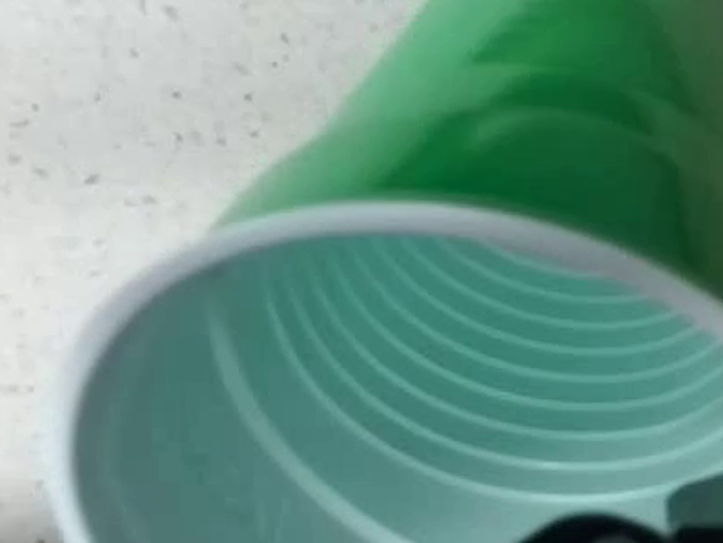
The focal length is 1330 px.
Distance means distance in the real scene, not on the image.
Tell me the distance between the spot at [148, 68] and the spot at [235, 8]. A rough figure will do. Answer in a sentence.
Answer: The straight-line distance between the spot at [148, 68] and the spot at [235, 8] is 3 cm.
Along the viewing direction, how far away is the spot at [501, 319]? A rough figure will do. Answer in a sentence.
Answer: The z-distance from the camera to the spot at [501, 319] is 21 cm.
Distance of the spot at [115, 523] from the lens? A rough figure will do. Answer in a sentence.
Answer: From the lens, the spot at [115, 523] is about 16 cm away.
